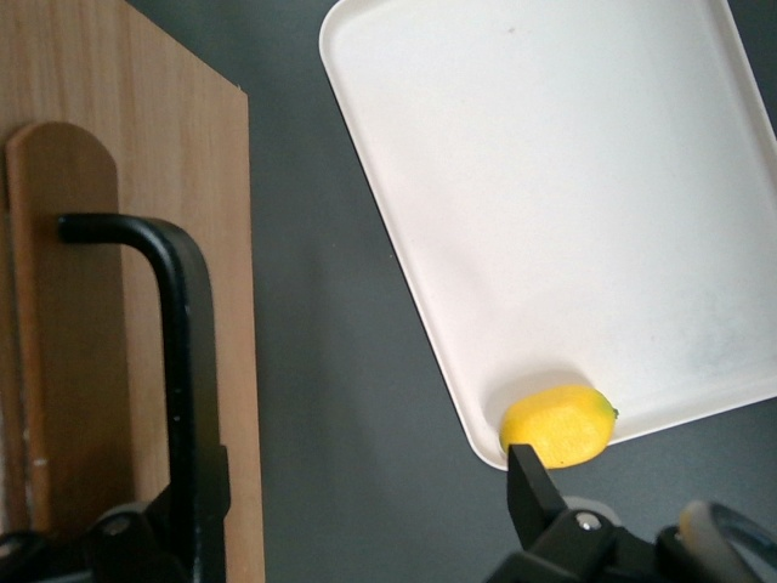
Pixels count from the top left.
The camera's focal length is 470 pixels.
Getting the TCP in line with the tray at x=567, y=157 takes 136 millimetres to the right and 127 millimetres up.
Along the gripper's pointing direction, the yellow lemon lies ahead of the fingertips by 160 millimetres.
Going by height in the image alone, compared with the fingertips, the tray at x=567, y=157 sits higher.
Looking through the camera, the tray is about 342 millimetres away.
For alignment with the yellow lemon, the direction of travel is right.
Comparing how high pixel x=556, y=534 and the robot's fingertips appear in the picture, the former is lower.
